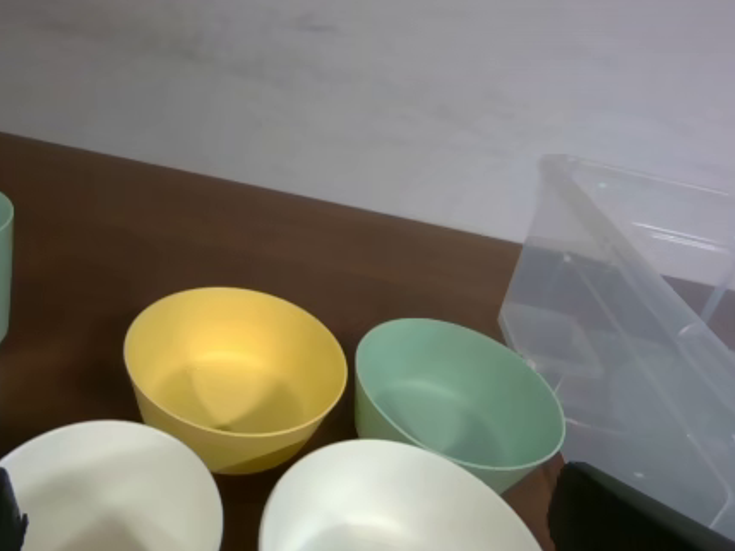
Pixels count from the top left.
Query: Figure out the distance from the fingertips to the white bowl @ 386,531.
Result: 19.8cm away.
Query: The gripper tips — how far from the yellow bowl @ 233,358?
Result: 26.6cm, roughly.
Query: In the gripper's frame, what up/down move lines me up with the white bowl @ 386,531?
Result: Go 14.9cm down.
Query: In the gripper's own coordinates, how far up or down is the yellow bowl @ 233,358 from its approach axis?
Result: It's 12.0cm down in the gripper's frame.
